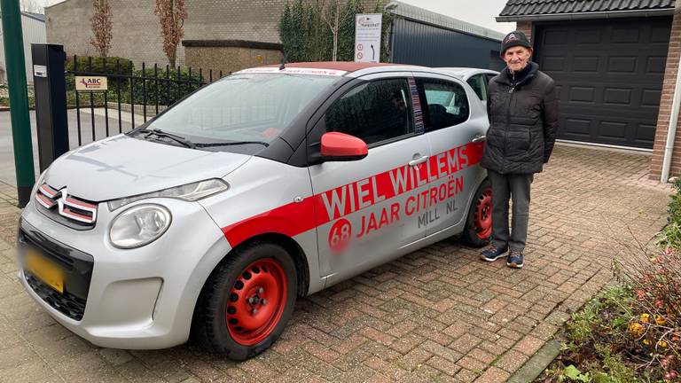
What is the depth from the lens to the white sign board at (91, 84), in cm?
587.9
